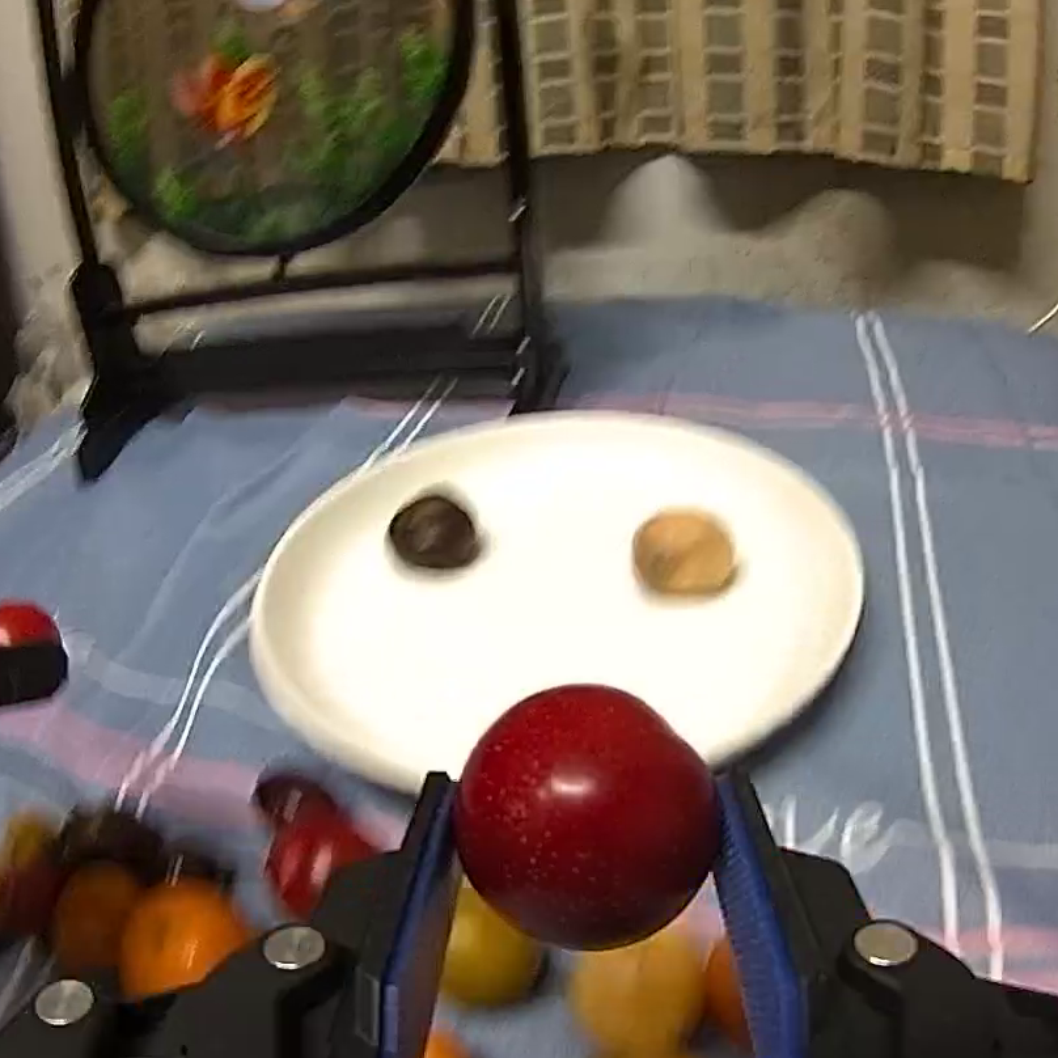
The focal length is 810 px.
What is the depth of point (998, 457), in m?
0.406
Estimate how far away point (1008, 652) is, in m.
0.298
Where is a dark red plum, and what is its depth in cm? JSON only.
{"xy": [587, 813], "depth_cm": 10.0}
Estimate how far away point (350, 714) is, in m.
0.301
